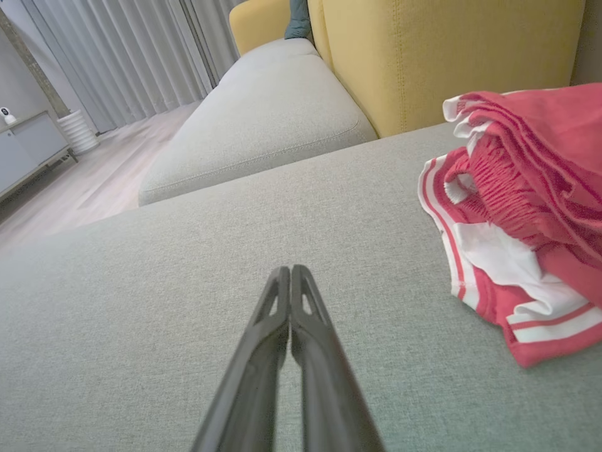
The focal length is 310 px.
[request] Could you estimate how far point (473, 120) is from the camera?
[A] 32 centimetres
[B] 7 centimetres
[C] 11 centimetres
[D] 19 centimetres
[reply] [D] 19 centimetres
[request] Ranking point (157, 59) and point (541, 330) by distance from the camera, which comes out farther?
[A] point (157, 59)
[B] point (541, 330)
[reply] [A] point (157, 59)
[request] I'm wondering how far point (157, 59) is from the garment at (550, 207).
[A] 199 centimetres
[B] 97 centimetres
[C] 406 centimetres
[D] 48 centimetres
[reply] [C] 406 centimetres
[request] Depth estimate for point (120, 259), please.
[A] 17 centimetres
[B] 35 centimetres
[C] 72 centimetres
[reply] [B] 35 centimetres
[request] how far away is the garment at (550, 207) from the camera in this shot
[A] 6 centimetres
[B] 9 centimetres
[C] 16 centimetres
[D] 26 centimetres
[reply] [C] 16 centimetres
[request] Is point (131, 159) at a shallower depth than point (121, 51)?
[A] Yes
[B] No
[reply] [A] Yes
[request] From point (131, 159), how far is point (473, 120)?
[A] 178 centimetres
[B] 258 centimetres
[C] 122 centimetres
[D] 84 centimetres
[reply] [B] 258 centimetres
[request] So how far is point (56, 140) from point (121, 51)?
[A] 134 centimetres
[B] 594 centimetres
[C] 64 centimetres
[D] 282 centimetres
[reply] [A] 134 centimetres
